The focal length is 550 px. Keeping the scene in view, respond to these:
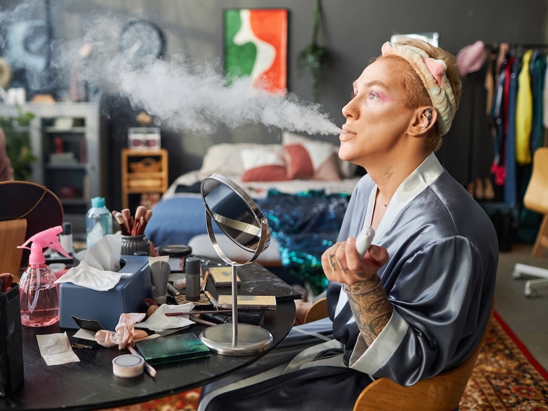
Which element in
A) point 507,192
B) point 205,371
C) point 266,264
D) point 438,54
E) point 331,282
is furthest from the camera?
point 507,192

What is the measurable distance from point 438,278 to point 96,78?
5.30m

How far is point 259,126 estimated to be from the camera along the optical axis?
5883 millimetres

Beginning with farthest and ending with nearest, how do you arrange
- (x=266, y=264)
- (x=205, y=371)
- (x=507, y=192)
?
1. (x=507, y=192)
2. (x=266, y=264)
3. (x=205, y=371)

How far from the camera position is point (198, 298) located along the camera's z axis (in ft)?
4.86

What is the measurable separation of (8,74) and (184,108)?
7.48ft

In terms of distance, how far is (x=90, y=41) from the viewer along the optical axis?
598 cm

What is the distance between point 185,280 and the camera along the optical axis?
5.09ft

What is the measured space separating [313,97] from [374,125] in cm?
456

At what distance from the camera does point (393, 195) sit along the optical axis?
1414mm

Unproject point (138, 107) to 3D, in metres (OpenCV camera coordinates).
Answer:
(-1.47, -1.06, 5.91)

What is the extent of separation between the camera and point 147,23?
5.83m

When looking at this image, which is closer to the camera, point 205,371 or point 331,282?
point 205,371

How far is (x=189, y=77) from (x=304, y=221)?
2.97 meters

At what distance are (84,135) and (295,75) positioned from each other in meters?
2.33

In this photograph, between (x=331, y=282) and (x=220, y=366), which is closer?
(x=220, y=366)

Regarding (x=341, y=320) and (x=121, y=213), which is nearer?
(x=341, y=320)

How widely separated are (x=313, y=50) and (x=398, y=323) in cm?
487

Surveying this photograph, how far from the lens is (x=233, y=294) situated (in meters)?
1.21

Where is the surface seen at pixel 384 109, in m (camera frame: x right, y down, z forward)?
(0.28, -0.24, 1.37)

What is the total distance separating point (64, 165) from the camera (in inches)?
220

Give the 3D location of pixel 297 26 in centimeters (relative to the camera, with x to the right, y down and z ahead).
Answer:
(25, -190, 580)

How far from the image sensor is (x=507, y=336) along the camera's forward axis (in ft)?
10.4
